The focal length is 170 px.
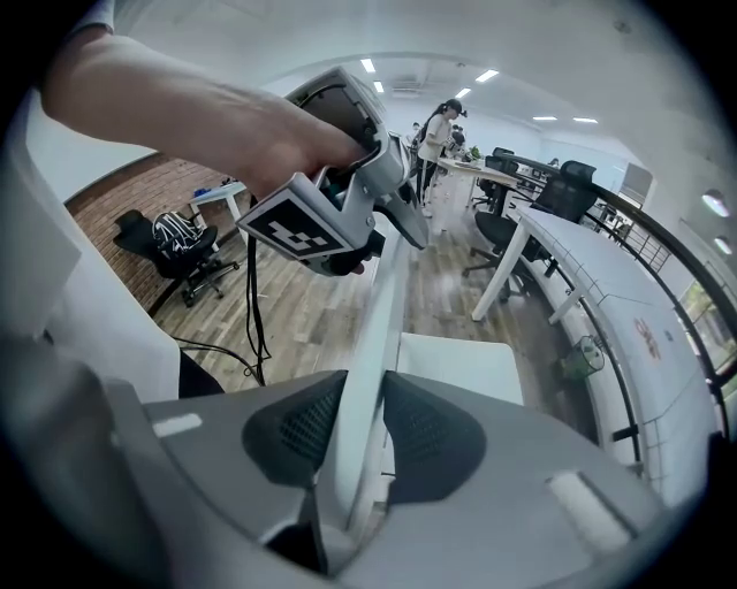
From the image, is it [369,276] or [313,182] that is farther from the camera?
[369,276]

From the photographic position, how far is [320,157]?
9.0 centimetres

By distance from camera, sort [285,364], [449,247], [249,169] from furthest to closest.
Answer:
[449,247]
[285,364]
[249,169]

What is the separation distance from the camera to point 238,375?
0.85 m

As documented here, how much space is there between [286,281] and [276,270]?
0.721 ft

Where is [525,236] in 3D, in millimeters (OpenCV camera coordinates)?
(718, -240, 615)

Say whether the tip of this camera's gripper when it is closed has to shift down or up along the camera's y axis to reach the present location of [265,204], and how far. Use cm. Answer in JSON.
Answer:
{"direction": "up", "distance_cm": 9.5}

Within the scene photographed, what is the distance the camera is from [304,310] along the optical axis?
1217 millimetres

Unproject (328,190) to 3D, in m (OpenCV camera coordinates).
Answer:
(-0.025, -0.063, 0.101)

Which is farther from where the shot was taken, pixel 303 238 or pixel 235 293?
pixel 235 293

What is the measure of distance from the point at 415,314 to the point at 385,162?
1131 millimetres

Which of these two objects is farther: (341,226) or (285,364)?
(285,364)

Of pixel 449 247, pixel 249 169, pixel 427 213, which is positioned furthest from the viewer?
pixel 427 213

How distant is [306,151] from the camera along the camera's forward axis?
83mm

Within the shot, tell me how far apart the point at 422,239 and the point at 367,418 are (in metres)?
0.18

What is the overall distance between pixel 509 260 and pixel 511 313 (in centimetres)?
63.5

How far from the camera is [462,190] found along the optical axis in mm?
3598

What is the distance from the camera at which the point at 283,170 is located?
0.08 meters

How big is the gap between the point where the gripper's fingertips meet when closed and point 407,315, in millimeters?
1092

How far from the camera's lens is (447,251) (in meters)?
1.70

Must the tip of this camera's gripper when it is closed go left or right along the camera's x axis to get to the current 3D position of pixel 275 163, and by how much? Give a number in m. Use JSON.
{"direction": "left", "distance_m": 0.043}

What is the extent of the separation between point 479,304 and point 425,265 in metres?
0.65

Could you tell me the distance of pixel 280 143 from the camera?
7.2cm

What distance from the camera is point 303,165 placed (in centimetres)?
8.6

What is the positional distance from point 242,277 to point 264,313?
630 millimetres

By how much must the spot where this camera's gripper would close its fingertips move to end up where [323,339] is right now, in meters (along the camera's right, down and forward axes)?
(-0.270, 0.264, 0.937)

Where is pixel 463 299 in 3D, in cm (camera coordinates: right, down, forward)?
(72.8, 8.1, 122.8)
